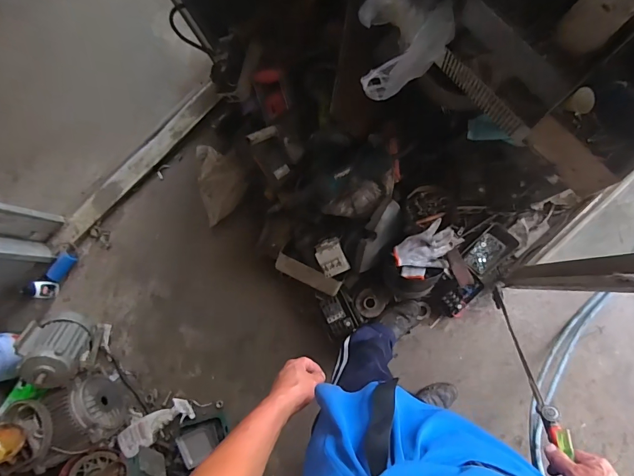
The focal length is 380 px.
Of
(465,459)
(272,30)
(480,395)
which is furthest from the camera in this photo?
(480,395)

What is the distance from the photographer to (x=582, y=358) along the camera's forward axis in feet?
3.852

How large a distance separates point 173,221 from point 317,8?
83.8 centimetres

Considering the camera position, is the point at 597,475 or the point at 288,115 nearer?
the point at 597,475

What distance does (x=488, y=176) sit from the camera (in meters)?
1.169

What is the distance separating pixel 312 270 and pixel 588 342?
92.9 cm

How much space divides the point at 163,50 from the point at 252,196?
63.3cm

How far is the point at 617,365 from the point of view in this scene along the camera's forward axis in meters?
1.143

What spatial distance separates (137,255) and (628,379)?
67.88 inches

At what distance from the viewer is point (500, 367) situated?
1.208m

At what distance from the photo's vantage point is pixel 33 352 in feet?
3.760

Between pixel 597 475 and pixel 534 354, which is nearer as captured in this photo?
pixel 597 475

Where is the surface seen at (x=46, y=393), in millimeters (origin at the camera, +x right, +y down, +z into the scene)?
(-920, 538, 1331)

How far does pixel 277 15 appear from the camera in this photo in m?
1.101

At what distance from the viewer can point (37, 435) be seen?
1.144 metres

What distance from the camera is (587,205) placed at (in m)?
1.149

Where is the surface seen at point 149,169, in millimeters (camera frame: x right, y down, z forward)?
(-594, -236, 1439)

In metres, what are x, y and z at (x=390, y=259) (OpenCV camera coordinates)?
(0.232, 0.072, 1.186)

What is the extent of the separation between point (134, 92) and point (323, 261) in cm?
103.3

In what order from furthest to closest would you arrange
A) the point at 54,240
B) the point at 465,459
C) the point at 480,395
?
the point at 54,240 → the point at 480,395 → the point at 465,459

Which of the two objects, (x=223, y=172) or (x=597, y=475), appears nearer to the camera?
(x=597, y=475)

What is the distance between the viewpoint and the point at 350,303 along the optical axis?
1277mm

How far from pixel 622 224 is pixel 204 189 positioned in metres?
1.395
